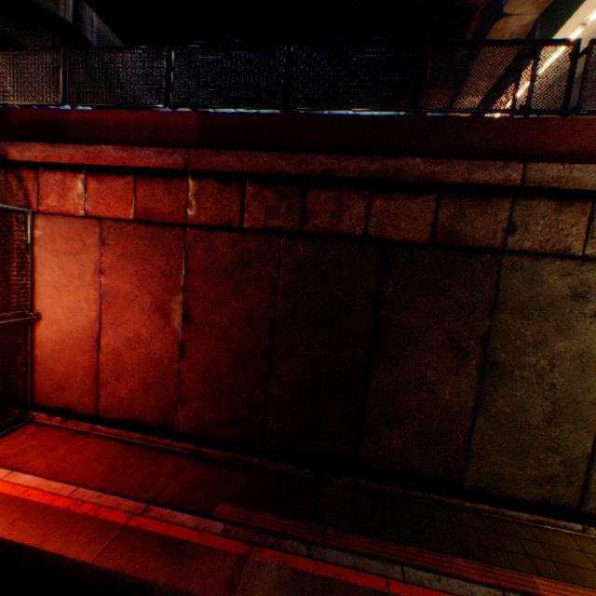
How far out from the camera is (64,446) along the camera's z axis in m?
6.32

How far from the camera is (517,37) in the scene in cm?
1158

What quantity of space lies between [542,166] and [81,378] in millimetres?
10188

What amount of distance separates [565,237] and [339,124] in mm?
4439

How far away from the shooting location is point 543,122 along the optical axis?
202 inches

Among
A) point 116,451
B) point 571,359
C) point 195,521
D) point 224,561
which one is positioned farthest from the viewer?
point 116,451

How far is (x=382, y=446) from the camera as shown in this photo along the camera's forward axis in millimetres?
5957

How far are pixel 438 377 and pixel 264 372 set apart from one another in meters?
3.42

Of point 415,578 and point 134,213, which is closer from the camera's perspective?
point 415,578

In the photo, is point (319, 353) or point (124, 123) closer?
point (319, 353)

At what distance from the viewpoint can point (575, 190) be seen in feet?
15.9

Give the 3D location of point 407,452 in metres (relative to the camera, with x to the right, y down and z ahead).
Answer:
(2.16, 3.05, 5.89)

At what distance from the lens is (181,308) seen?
6.42 m

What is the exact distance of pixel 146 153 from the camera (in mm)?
5988

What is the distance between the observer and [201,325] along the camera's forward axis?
638cm

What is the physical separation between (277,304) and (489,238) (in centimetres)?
404

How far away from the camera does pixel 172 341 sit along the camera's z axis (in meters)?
6.52

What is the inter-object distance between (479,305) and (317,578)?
498cm

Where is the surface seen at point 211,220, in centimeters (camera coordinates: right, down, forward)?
(-175, -158, 607)

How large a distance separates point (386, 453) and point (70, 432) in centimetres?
701

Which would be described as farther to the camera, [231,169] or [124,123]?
[124,123]

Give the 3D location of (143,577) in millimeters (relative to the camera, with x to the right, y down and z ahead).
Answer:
(-2045, 3712, 3953)

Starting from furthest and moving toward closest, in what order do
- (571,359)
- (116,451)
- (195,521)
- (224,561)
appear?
(116,451), (571,359), (195,521), (224,561)
